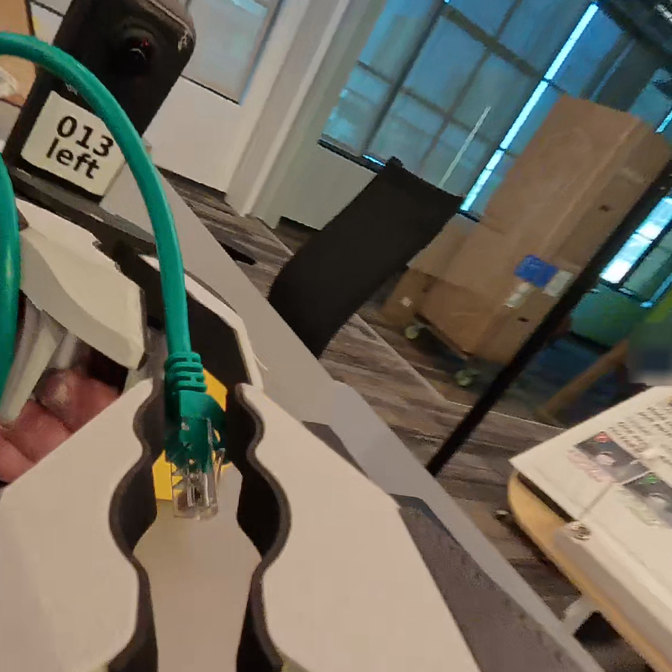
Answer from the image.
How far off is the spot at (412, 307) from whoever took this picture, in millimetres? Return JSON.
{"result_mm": 4738}

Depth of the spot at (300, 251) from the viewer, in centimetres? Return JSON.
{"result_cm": 168.2}

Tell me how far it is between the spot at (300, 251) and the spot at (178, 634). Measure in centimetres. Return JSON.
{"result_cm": 138.3}

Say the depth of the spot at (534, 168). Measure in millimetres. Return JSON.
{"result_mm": 4162}

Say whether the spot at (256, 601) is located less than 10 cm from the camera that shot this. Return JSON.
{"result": true}

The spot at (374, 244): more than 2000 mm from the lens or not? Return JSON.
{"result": false}

